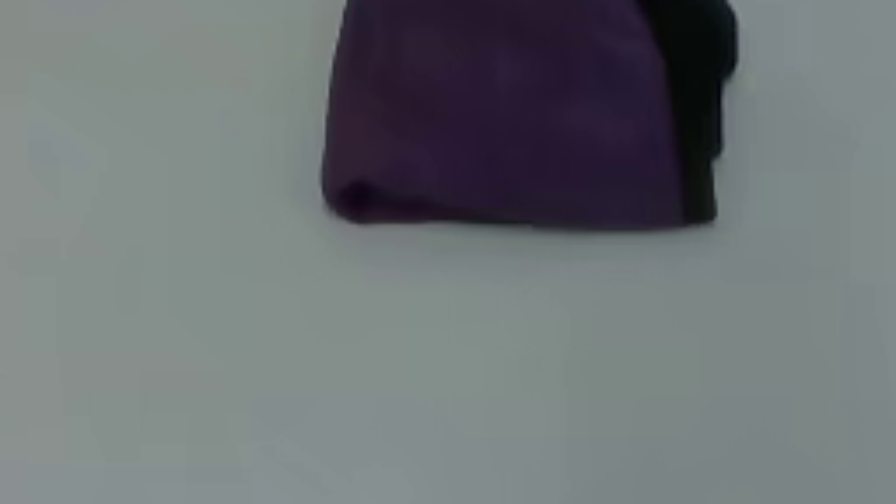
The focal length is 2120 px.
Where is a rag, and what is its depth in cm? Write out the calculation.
Position in the image: (509, 64)
Endpoints: (337, 43), (736, 43)
Size in the image = 736 - 337 = 399 px
True size ≈ 11.6 cm
Depth = focal length · true size / size in the image = 2120 · 11.6 / 399 = 61.6 cm
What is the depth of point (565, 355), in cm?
57.0
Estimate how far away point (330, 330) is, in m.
0.573
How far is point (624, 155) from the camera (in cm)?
59.2
